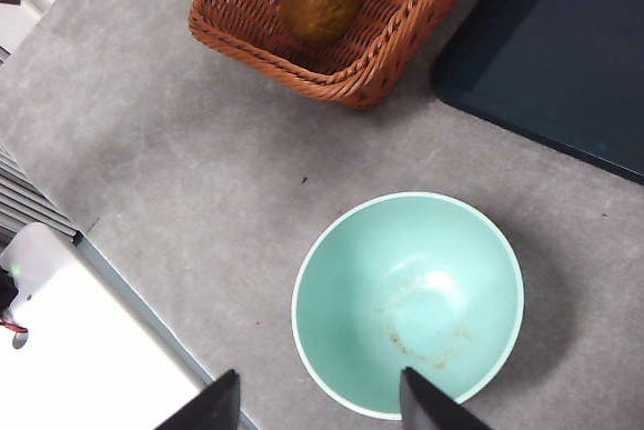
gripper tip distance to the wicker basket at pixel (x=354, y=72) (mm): 236
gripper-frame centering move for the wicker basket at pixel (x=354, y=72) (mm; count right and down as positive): 22, -71
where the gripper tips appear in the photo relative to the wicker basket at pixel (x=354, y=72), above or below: below
